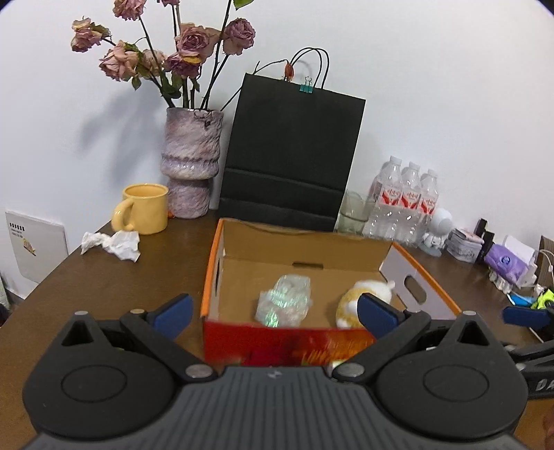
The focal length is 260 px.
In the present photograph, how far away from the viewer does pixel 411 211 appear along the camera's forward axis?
0.618 m

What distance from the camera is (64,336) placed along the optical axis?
6.3 centimetres

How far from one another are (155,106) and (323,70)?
426mm

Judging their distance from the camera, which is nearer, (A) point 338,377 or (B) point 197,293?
(A) point 338,377

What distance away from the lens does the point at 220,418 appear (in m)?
0.042

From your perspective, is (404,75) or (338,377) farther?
(404,75)

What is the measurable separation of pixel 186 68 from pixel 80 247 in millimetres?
363

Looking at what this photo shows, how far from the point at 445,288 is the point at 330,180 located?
35.7 cm

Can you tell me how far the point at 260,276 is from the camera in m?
0.413

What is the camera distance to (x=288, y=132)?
1.604 feet

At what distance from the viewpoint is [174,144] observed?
0.475 m

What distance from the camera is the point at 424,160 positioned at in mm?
613

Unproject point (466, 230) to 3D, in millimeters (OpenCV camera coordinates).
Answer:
(637, -4, 690)

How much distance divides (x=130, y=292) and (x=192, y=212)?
27.7cm

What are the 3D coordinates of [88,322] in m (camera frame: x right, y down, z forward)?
(-0.068, 0.033, 0.072)

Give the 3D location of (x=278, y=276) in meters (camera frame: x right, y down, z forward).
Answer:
(0.005, 0.073, 0.422)

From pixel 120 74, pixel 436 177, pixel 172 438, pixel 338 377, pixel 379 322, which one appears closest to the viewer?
pixel 172 438

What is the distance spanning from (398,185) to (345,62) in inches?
13.28

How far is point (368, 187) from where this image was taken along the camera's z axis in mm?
650

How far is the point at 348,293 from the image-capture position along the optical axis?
317mm

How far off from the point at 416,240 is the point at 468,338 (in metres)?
0.675

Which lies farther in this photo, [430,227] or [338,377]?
[430,227]

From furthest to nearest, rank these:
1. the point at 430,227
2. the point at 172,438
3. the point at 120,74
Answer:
the point at 430,227
the point at 120,74
the point at 172,438
